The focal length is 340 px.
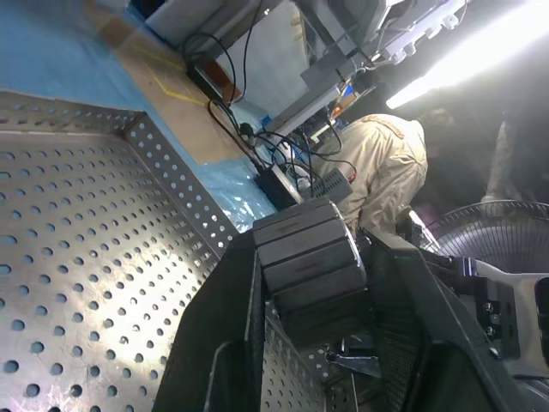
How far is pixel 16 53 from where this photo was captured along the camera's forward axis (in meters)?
0.302

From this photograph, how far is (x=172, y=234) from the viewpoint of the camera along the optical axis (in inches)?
13.17

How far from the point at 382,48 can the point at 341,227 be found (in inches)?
38.01

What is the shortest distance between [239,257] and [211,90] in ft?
2.838

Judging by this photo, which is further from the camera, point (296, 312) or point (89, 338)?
point (89, 338)

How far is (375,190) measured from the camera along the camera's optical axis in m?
1.230

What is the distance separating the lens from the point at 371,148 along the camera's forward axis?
3.927ft

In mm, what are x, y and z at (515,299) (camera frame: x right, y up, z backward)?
(143, -55, -199)

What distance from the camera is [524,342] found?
0.195 m

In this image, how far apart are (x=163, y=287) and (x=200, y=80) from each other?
0.703 m

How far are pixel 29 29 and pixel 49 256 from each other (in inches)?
11.15

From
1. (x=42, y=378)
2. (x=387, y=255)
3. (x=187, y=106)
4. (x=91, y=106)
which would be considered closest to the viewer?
(x=387, y=255)

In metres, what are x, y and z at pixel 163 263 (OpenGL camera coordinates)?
(-0.097, -0.048, -0.292)

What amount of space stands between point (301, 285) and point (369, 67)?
101.5 cm

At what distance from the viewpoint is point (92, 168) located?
29.0cm

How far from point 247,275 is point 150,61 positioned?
2.227 ft

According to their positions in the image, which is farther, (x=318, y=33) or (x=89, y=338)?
(x=318, y=33)

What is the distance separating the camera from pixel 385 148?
120.1 centimetres

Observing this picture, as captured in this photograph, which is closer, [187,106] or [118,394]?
[118,394]

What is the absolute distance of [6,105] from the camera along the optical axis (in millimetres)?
216

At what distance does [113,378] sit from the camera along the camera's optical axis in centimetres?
18.7

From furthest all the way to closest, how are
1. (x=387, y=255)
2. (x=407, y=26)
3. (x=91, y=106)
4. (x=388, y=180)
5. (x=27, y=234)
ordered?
(x=388, y=180) > (x=407, y=26) > (x=91, y=106) > (x=27, y=234) > (x=387, y=255)

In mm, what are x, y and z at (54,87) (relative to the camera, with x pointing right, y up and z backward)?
(-210, 114, -317)
